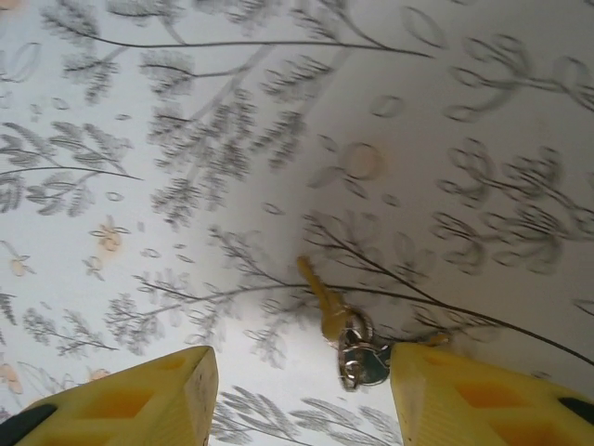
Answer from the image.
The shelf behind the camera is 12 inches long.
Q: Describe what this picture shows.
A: A gripper with two yellow fingers is positioned around a small bunch of metal objects on a pale surface printed with leafy branches.
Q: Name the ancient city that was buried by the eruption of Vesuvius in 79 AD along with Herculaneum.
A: Pompeii
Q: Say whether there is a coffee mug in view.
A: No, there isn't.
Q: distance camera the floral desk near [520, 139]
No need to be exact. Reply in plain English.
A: The depth of the floral desk near [520, 139] is 74 millimetres.
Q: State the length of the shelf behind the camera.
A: 12 inches
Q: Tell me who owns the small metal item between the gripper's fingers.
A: The photo can't show that.
